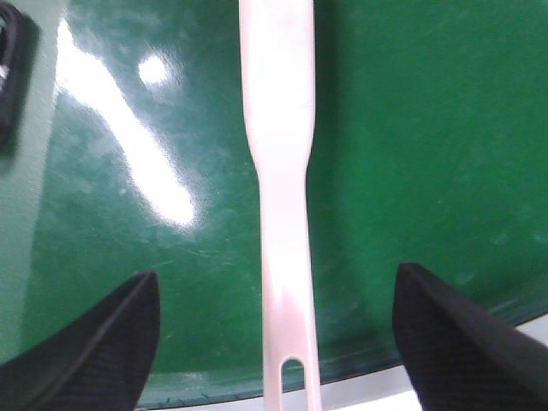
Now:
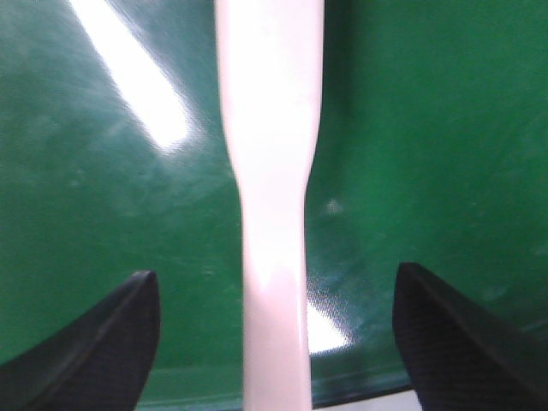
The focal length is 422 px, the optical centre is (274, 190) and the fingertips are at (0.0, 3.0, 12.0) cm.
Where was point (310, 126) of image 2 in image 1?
[306, 125]
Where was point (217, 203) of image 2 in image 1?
[236, 204]
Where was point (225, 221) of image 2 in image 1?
[242, 219]
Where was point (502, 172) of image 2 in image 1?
[459, 176]
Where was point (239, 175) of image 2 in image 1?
[258, 164]
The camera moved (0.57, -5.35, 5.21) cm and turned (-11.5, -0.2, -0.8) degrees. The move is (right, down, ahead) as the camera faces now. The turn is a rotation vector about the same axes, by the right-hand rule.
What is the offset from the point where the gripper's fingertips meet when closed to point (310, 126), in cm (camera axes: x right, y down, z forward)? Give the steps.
In image 1: (306, 125)
Lens distortion: small
With the camera's turn undone = (306, 125) rotated by (11.5, 0.2, 0.8) degrees = (311, 35)
Disparity in y = 35 - 126 = -91 px
Pixels from centre = 35 - 190 = -155 px
Depth = (focal length · move down - pixels from centre · move ahead) / disparity = (422 · (-5.35) - (-155) · 5.21) / (-91) = (-2257.7 - (-807.55)) / (-91) = -1450.15 / (-91) = 15.9 cm
Right of the camera = (x - centre x) · depth / focal length = (310 - 274) · 15.9 / 422 = 1.4 cm
Down from the camera = (y - centre y) · depth / focal length = (126 - 190) · 15.9 / 422 = -2.4 cm
Offset = (right, down, depth) - fingertips = (1.4, -2.4, 15.9) - (0.0, 3.0, 12.0) = (1.4, -5.4, 3.9) cm
If I closed now, would that point be between the fingertips? no
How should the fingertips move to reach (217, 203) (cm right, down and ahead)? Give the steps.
In image 1: (236, 204)
Lens distortion: small
With the camera's turn undone = (236, 204) rotated by (11.5, 0.2, 0.8) degrees = (237, 118)
Disparity in y = 118 - 203 = -85 px
Pixels from centre = 118 - 190 = -72 px
Depth = (focal length · move down - pixels from centre · move ahead) / disparity = (422 · (-5.35) - (-72) · 5.21) / (-85) = (-2257.7 - (-375.12)) / (-85) = -1882.58 / (-85) = 22.1 cm
Right of the camera = (x - centre x) · depth / focal length = (217 - 274) · 22.1 / 422 = -3.0 cm
Down from the camera = (y - centre y) · depth / focal length = (203 - 190) · 22.1 / 422 = 0.7 cm
Offset = (right, down, depth) - fingertips = (-3.0, 0.7, 22.1) - (0.0, 3.0, 12.0) = (-3.0, -2.3, 10.1) cm
If I closed now, would that point be between the fingertips? no
